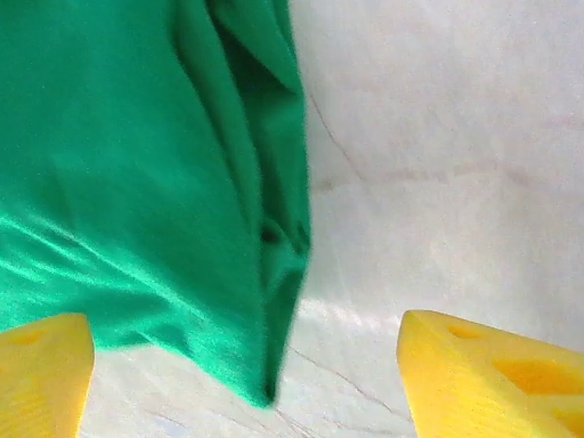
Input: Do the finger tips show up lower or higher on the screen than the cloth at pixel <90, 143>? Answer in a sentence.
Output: In the photo, the finger tips appear lower than the cloth at pixel <90, 143>.
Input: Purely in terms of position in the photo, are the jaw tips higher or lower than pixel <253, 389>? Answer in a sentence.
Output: In the photo, the jaw tips appear higher than pixel <253, 389>.
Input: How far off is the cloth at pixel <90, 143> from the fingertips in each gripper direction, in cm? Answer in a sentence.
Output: Travel 3.4 centimetres left, 3.3 centimetres up and 2.5 centimetres forward.
